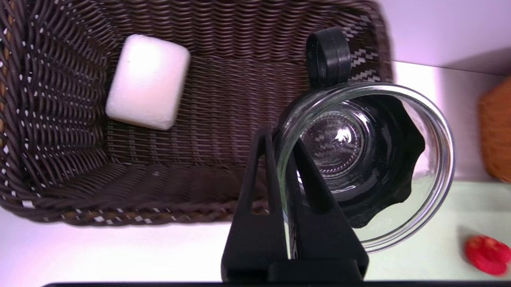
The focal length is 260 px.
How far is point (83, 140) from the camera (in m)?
0.23
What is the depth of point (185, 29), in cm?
25.7
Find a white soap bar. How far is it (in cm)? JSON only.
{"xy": [148, 81], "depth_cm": 24.2}
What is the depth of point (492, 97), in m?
0.36
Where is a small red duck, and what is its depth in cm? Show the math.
Pixel: (486, 254)
Endpoints: (480, 270), (493, 238)
Apparent span = √((493 - 480)² + (270 - 238)²) = 35 px
Real span ≈ 4.5 cm
Depth = focal length · real span / apparent span = 260 · 4.5 / 35 = 33.4 cm
